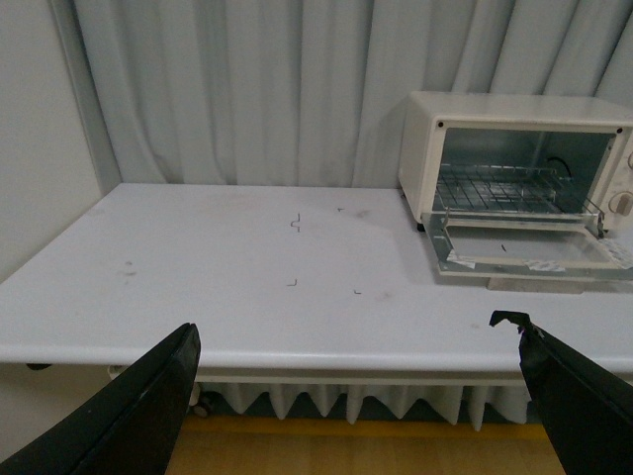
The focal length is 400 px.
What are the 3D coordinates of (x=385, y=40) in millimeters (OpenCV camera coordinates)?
(117, -345, 667)

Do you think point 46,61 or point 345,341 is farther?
point 46,61

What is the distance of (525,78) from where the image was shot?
2.282ft

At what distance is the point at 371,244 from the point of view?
0.651m

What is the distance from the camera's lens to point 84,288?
0.529 m

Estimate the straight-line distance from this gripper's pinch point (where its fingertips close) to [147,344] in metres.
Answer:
0.411

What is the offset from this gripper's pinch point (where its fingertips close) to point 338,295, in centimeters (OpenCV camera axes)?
(2.1, 4.8, 42.8)

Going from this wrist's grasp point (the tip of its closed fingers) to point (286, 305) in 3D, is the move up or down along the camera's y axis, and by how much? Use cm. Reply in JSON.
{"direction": "down", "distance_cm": 5.9}

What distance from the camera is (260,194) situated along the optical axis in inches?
32.32

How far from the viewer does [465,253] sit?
0.543 meters

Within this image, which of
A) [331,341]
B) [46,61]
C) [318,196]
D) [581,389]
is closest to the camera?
[581,389]

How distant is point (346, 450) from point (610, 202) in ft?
2.417

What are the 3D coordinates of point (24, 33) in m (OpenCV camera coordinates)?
(-0.425, -0.306, 0.571)

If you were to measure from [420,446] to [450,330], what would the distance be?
581 millimetres

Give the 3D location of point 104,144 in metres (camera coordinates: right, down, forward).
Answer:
(-0.418, -0.194, 0.773)

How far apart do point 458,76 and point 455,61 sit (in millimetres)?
26

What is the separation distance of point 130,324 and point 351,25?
1.894ft

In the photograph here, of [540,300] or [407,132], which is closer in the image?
[540,300]

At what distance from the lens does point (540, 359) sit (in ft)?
0.303

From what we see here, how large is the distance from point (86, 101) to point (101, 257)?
31.6 centimetres

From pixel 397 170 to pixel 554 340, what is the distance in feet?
2.329

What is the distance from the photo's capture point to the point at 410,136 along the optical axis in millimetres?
681

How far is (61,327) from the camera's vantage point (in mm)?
467

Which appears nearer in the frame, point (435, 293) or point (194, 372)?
point (194, 372)

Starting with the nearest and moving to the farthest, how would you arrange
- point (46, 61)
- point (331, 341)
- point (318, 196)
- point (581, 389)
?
point (581, 389) < point (331, 341) < point (46, 61) < point (318, 196)

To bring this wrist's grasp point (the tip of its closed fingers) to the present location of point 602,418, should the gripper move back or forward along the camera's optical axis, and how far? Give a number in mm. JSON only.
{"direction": "back", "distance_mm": 27}

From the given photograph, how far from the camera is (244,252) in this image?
618mm
